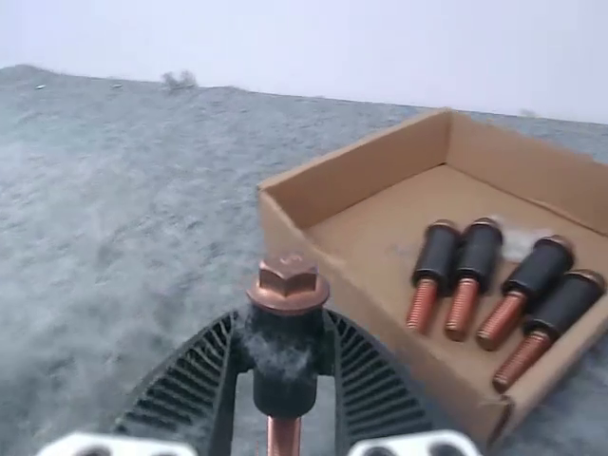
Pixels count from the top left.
Determine whether pixel (419, 271) or the cardboard box at pixel (380, 304) is closer to the camera.
That's the cardboard box at pixel (380, 304).
Based on this photo, what's the distance between pixel (409, 86) and the black sleeve at pixel (282, 365)?
I get 33.4 cm.
The copper bolt at pixel (288, 285) is how far from the camera?
I'd estimate 10.7 cm.
Need the camera-distance difference: pixel (104, 162) minus the black sleeve at pixel (282, 365).
Just about 24.1 cm.
How far into the scene is pixel (98, 187), counting from the camera?
Roughly 32.1 cm from the viewpoint.
Judging from the image, how far is the copper bolt at pixel (288, 285) from pixel (261, 313)?
They're about 1.1 cm apart.
Is pixel (409, 86) in excess of 53 cm from the lens? Reply YES or NO.
NO
Report the depth value at pixel (261, 313).
I'd say 11.0 cm.
